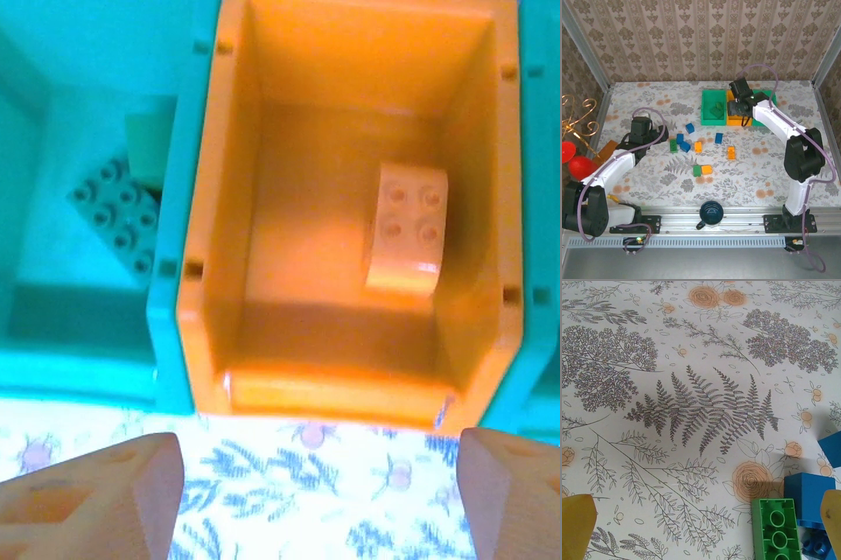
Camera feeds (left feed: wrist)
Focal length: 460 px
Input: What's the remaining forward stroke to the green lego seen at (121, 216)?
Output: Approx. 14.5 centimetres.
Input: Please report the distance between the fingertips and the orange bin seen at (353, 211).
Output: Approx. 16.8 centimetres.
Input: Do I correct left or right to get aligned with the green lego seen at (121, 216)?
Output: Left.
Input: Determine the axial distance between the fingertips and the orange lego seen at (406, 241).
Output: Approx. 11.9 centimetres.
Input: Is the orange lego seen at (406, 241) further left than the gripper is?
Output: No.
